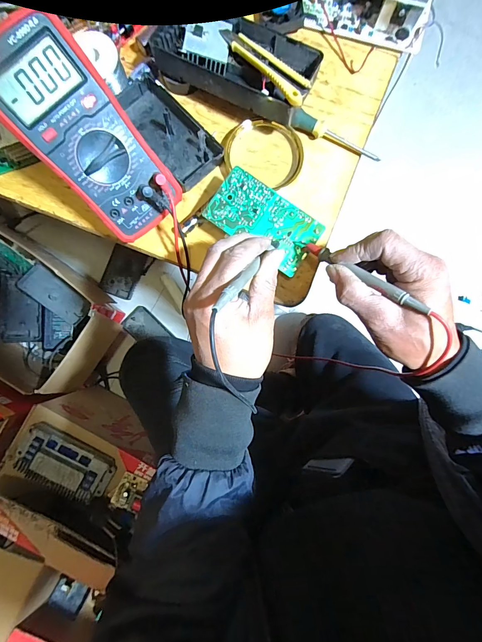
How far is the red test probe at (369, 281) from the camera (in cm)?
28.9
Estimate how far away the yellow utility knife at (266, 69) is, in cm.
33.2
